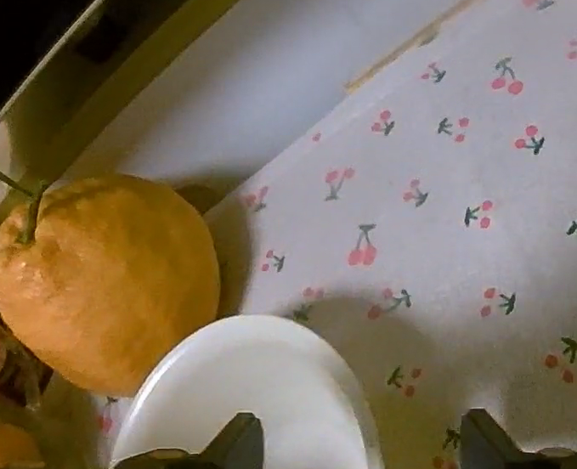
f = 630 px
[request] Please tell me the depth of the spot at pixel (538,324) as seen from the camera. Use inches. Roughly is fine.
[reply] 7 in.
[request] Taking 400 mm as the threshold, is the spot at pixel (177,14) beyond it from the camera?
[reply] Nope.
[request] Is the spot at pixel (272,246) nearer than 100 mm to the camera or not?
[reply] Nope.
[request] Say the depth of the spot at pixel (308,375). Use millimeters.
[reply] 187 mm.
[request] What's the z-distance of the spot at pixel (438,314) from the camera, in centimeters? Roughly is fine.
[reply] 20 cm.
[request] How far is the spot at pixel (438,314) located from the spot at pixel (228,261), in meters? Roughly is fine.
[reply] 0.11 m.
